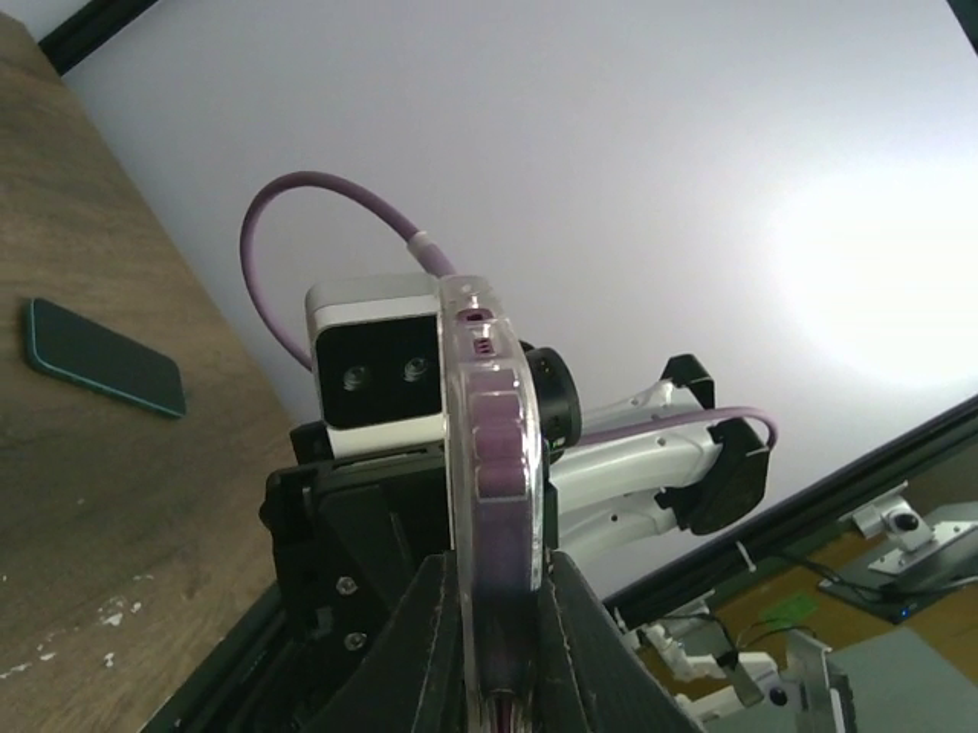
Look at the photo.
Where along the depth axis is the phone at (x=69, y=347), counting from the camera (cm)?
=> 47.6cm.
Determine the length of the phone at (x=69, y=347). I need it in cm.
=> 14.6cm.
